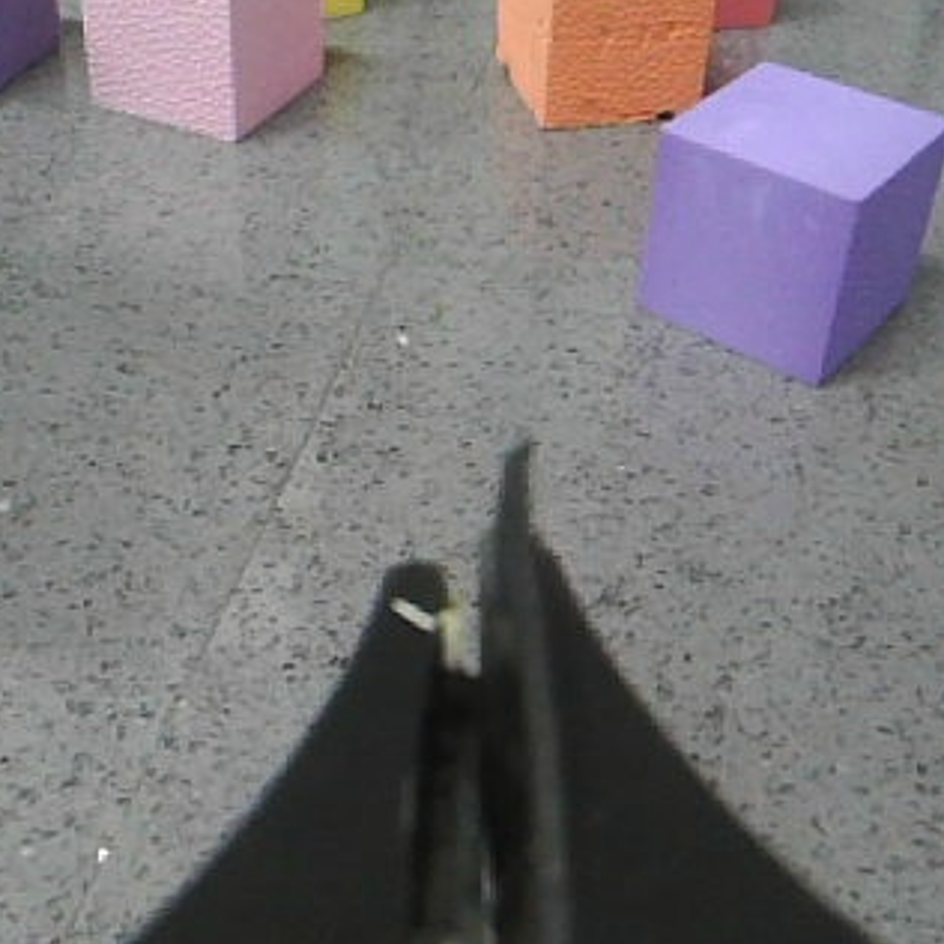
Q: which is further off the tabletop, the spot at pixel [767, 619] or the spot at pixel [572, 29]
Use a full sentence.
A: Of the spot at pixel [767, 619] and the spot at pixel [572, 29], the spot at pixel [572, 29] is higher.
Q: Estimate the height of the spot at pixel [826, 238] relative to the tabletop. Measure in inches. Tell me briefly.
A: The spot at pixel [826, 238] is 1.8in above the tabletop.
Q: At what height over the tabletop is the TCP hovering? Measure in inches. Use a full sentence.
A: To bring its tips level with the tabletop, the hand must descend 6.1in.
